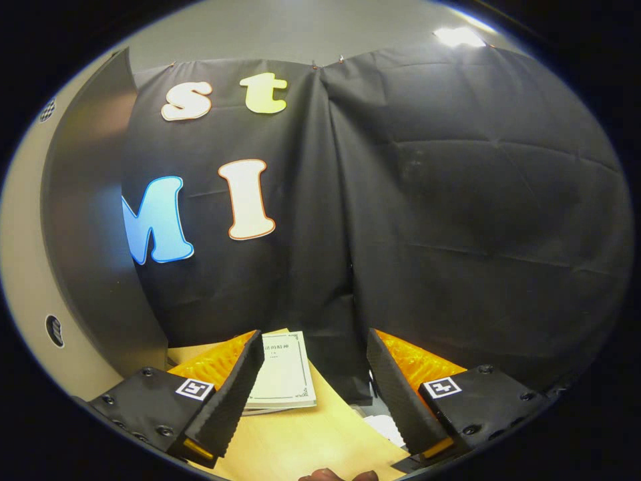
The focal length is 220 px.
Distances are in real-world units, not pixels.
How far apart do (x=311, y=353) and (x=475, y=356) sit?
71.0 centimetres

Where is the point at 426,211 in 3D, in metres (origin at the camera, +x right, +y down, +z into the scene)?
(0.318, -0.100, 0.586)

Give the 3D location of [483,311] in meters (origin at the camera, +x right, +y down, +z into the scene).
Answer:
(0.479, 0.230, 0.463)

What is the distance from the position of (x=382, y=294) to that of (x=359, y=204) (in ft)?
1.242

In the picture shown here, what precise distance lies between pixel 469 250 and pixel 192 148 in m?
0.944

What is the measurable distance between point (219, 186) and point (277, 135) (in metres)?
0.317

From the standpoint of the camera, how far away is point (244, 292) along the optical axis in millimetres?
729

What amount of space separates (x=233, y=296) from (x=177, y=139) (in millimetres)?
674

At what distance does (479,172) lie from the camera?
43.4 cm

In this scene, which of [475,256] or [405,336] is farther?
[405,336]

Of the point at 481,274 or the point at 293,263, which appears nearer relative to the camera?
the point at 481,274

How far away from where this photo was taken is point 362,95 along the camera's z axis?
2.133 feet

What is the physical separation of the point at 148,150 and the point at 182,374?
0.777 metres

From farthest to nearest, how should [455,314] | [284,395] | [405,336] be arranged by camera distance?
[405,336] → [455,314] → [284,395]

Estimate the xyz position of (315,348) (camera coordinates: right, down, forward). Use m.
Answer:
(-0.020, 0.562, 0.874)

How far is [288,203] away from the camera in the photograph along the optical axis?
0.794 metres

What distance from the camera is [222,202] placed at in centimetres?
66.5

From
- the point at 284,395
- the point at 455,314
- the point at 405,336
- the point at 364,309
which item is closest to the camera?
the point at 284,395

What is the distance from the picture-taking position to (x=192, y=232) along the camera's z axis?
61.8 centimetres

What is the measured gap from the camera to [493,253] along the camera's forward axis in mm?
438

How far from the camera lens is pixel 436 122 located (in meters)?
0.487

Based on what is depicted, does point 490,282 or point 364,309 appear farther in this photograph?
point 364,309

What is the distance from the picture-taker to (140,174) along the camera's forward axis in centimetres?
48.4
